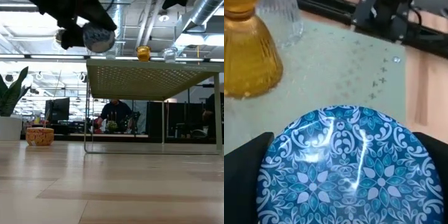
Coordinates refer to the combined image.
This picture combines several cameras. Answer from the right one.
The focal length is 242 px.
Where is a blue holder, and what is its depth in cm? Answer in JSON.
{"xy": [350, 172], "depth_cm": 8.5}
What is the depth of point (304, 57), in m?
0.248
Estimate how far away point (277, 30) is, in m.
0.250
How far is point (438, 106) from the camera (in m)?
0.463
